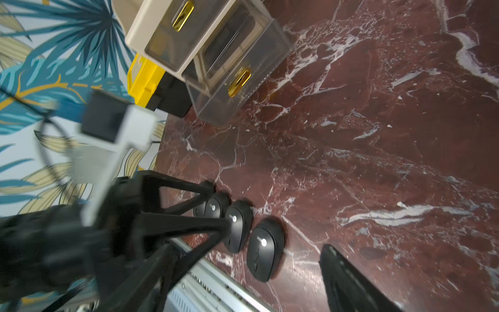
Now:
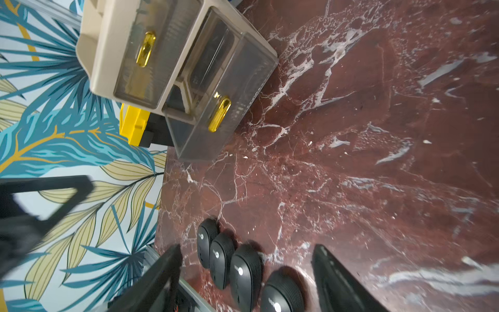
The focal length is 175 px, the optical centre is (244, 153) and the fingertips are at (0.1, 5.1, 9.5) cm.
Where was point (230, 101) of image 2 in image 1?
[250, 73]
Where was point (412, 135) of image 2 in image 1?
[381, 121]
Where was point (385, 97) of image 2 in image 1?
[367, 92]
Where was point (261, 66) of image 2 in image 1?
[275, 52]
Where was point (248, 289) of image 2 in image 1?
[239, 234]
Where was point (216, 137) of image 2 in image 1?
[231, 104]
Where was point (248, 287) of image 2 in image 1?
[239, 232]
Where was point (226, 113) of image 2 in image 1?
[244, 84]
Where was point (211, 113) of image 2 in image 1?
[232, 81]
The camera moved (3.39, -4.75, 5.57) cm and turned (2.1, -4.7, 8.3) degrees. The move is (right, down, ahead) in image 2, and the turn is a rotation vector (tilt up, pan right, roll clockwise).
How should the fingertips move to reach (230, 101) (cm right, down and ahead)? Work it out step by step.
In image 1: (250, 73)
Lens distortion: small
With the camera's turn undone = (250, 73) rotated by (-2.1, 4.7, -8.3) degrees = (253, 79)
Disparity in x = 253 - 230 = 23 px
Pixels from centre = 253 - 244 = 9 px
Depth = (focal length * move right - pixels from centre * move ahead) / disparity = (175 * 3.39 - 9 * 5.57) / 23 = (593.25 - 50.13) / 23 = 543.12 / 23 = 23.6 cm
Right of the camera ≈ -2.0 cm
Down from the camera ≈ -6.5 cm
From the fingertips = (right, down, depth) - fingertips = (-2.0, -6.5, 23.6) - (0.1, 5.1, 9.5) = (-2.1, -11.6, 14.1) cm
If I closed now, would that point be between the fingertips? no
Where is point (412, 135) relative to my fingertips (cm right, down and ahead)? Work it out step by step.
In image 1: (381, 121)
Lens distortion: small
With the camera's turn undone = (381, 121) rotated by (-2.1, 4.7, -8.3) degrees = (398, 104)
Disparity in y = 104 - 135 = -31 px
Pixels from centre = 104 - 153 = -49 px
Depth = (focal length * move down - pixels from centre * move ahead) / disparity = (175 * (-4.75) - (-49) * 5.57) / (-31) = (-831.25 - (-272.93)) / (-31) = -558.32 / (-31) = 18.0 cm
Right of the camera ≈ 17.3 cm
Down from the camera ≈ -1.7 cm
From the fingertips = (right, down, depth) - fingertips = (17.3, -1.7, 18.0) - (0.1, 5.1, 9.5) = (17.2, -6.8, 8.5) cm
If I closed now, would that point be between the fingertips? no
